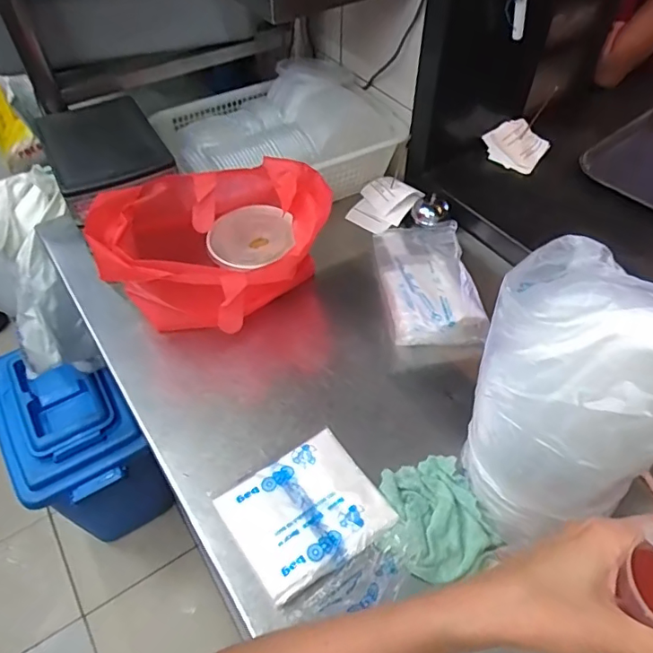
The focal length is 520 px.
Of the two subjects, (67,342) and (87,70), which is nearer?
(87,70)

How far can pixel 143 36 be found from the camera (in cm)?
95.9

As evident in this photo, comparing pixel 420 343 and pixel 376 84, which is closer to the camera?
pixel 420 343

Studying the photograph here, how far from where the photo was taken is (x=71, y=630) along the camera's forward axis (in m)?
1.259

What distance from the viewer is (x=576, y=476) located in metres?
0.438

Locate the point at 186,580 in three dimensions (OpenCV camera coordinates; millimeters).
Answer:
(-364, 659, 1349)

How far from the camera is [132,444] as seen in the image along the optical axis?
1.100m

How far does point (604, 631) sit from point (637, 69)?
1208 mm

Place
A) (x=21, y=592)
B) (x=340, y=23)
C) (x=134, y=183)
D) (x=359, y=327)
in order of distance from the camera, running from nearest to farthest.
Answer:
(x=134, y=183) < (x=359, y=327) < (x=340, y=23) < (x=21, y=592)

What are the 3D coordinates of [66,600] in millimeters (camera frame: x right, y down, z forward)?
(-639, 674, 1280)

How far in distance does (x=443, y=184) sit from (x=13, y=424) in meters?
1.017

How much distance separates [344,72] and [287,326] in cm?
49.9

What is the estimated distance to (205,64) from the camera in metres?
1.039

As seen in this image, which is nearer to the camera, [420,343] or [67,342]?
[420,343]

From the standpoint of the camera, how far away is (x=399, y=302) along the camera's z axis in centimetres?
75.6

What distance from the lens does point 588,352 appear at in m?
0.390

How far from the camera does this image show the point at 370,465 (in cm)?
61.0

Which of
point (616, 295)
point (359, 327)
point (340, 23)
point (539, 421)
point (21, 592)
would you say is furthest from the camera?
point (21, 592)

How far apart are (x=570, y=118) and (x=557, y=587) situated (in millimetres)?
916

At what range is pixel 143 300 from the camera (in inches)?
28.41

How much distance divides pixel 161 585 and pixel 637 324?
1.348 meters

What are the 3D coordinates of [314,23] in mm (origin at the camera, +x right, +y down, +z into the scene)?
(-22, -556, 956)

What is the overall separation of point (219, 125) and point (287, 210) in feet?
1.029
